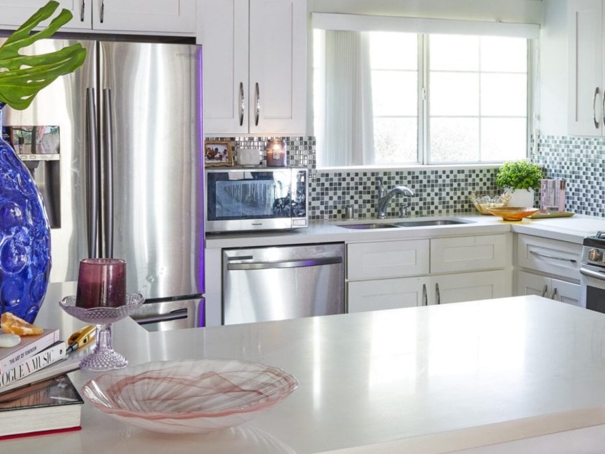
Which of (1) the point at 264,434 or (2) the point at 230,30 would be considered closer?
(1) the point at 264,434

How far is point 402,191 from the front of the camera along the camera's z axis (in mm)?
5564

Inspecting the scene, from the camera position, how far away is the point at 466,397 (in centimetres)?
177

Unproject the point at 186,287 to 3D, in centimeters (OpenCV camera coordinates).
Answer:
(-53, 28, 451)

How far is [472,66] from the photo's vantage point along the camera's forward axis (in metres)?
5.94

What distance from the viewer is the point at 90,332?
1960 mm

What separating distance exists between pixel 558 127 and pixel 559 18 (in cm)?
75

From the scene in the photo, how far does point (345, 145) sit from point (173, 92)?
1.50m

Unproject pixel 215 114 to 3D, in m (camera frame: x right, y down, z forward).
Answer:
(-0.44, -0.58, 4.85)

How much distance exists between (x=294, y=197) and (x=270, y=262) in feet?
1.31

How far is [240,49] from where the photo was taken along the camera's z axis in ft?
15.9

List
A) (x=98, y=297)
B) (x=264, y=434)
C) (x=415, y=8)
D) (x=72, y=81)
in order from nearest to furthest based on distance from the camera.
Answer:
(x=264, y=434) → (x=98, y=297) → (x=72, y=81) → (x=415, y=8)

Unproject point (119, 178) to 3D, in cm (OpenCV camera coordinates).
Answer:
(-81, -22, 435)

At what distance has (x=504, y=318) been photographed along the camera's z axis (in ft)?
8.12

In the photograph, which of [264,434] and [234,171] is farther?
[234,171]

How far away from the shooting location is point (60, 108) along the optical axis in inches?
167

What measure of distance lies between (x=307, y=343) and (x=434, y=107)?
12.6 feet

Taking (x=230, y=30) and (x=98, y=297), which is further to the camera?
(x=230, y=30)

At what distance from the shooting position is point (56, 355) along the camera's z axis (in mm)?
1721

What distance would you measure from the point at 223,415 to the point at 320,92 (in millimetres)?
4185

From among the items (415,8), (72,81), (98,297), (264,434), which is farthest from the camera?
(415,8)

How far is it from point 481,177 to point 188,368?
14.4ft

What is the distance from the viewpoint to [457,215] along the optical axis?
578 centimetres
